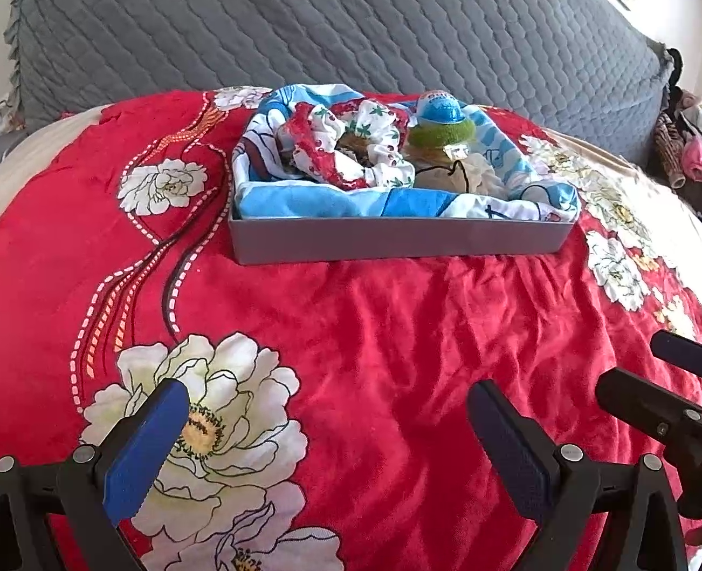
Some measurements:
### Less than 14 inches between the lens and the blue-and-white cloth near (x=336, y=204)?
yes

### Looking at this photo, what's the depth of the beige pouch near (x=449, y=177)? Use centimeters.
27.2 centimeters

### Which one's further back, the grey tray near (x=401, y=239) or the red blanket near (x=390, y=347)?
the grey tray

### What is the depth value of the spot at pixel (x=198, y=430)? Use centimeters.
15.2 centimeters

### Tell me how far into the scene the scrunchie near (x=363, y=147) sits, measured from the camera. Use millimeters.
262 millimeters

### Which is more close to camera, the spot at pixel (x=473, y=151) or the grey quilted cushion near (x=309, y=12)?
the spot at pixel (x=473, y=151)

